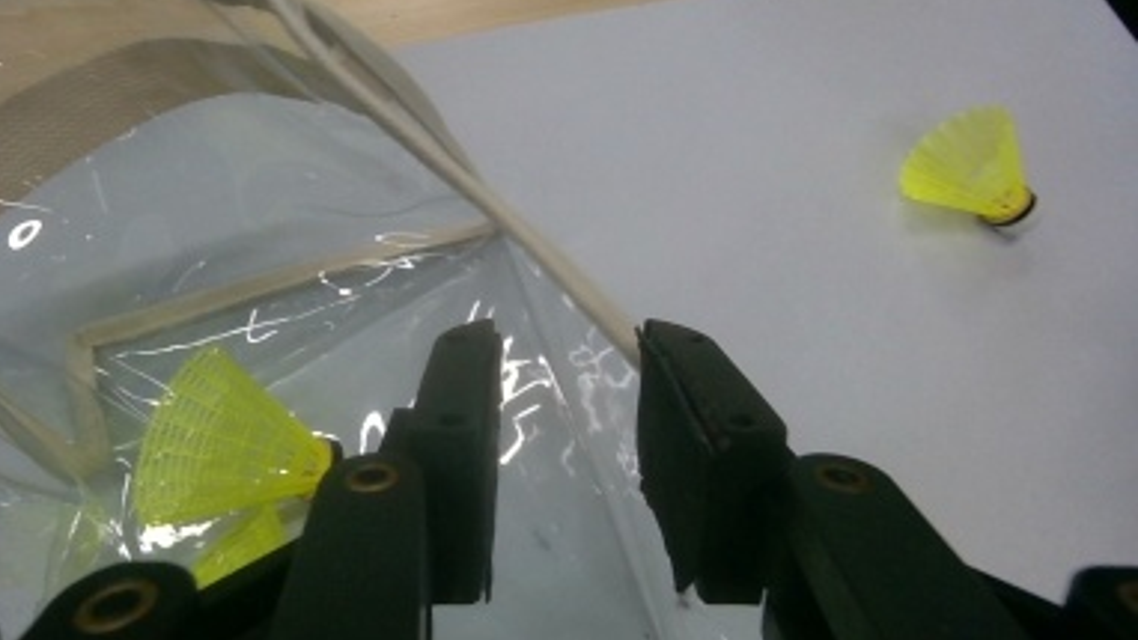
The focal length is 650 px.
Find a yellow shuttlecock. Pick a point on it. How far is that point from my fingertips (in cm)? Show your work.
Where the fingertips would meet: at (562, 379), depth ~ 11.4 cm
Yellow shuttlecock: at (963, 168), depth ~ 38.0 cm
Ahead = object depth - fingertip depth = 38.0 - 11.4 = 26.6 cm
Right of the fingertips ~ 26.1 cm
Down from the fingertips ~ -10.8 cm
Distance = sqrt(ahead**2 + right**2 + down**2) = sqrt(26.6**2 + 26.1**2 + (-10.8)**2) = 38.8 cm
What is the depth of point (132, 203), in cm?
29.5
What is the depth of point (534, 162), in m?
0.360
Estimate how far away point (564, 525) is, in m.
0.294
